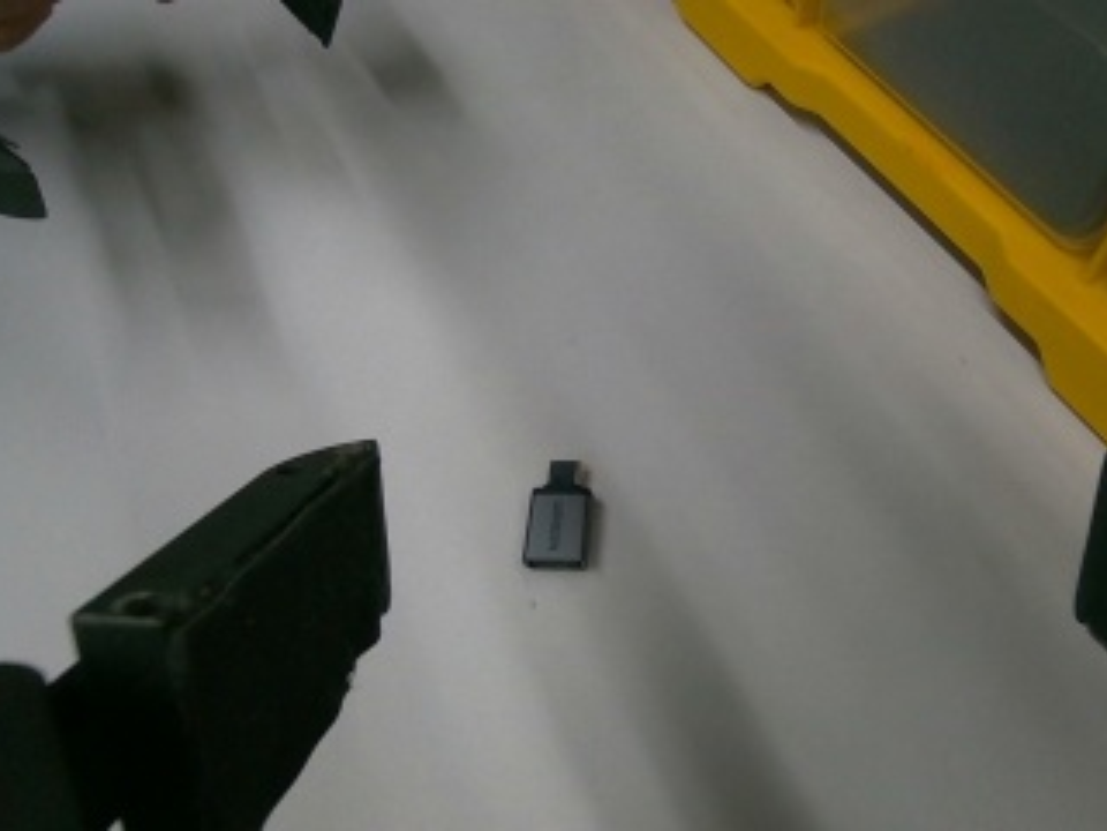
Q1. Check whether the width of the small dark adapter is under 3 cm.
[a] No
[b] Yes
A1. b

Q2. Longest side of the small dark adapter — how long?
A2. 2.6 cm.

